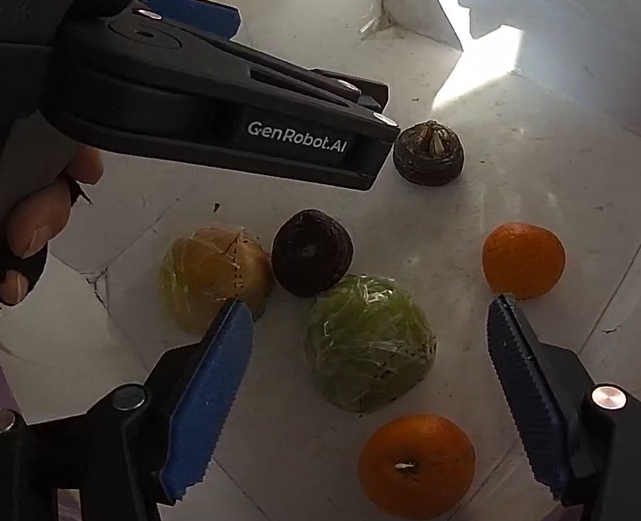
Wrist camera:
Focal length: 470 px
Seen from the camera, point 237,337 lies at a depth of 4.3 in.
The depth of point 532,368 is 3.3 in.
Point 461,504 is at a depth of 6.9 in.
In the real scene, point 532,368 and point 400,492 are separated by 3.8 in, point to point.
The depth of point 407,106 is 11.2 in.
